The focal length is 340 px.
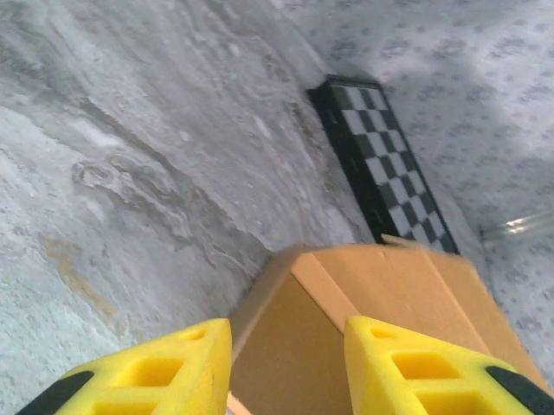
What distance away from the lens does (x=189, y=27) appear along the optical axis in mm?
384

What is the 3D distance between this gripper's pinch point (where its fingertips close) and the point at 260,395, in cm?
20.9

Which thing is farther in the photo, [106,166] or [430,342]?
[106,166]

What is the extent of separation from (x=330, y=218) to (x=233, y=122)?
0.170 m

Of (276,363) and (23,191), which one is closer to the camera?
(23,191)

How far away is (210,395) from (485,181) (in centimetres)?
87.9

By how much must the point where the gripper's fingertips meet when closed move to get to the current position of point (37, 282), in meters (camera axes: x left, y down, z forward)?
(0.154, 0.012, 0.118)

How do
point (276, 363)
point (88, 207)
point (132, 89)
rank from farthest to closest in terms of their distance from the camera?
1. point (132, 89)
2. point (276, 363)
3. point (88, 207)

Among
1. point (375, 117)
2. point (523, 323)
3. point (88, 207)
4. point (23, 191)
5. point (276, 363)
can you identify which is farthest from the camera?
point (523, 323)

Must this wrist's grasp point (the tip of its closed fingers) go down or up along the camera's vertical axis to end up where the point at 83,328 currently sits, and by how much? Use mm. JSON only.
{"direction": "down", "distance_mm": 44}

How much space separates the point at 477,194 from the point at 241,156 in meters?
0.702

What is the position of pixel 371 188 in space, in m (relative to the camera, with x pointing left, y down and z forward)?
(-0.127, -0.027, 0.477)

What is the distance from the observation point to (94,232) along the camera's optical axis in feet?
0.799

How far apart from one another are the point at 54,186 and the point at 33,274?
0.205 feet

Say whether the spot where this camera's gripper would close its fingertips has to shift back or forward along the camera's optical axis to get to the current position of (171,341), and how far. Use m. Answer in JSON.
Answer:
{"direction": "back", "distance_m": 0.018}

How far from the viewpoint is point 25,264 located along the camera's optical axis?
21.0 centimetres

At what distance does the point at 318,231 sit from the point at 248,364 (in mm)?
190

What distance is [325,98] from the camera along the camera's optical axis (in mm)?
491

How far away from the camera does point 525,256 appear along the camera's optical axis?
0.841 metres

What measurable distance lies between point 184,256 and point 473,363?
0.250m

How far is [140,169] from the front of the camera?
0.936 feet

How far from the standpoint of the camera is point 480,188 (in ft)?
2.662

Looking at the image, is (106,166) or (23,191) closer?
(23,191)

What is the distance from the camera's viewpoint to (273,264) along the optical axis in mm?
334

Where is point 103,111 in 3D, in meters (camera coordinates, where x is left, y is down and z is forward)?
(0.148, -0.080, 0.280)

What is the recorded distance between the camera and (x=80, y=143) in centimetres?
25.9

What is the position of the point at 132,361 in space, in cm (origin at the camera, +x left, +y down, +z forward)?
(3.0, 3.1, 6.8)
